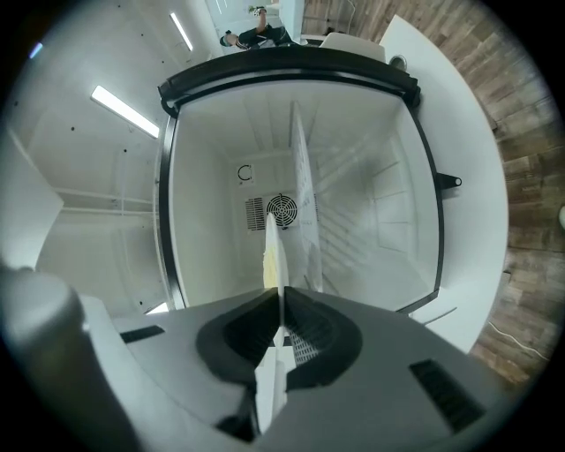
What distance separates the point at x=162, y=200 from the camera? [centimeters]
About 14.7 centimeters
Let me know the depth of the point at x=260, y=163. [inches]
About 13.4 inches
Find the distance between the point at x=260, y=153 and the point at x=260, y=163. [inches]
About 1.1 inches
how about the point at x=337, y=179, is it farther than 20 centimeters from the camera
Yep
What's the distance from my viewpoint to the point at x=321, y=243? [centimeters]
About 34.5 centimeters
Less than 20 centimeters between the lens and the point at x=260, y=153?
Nope
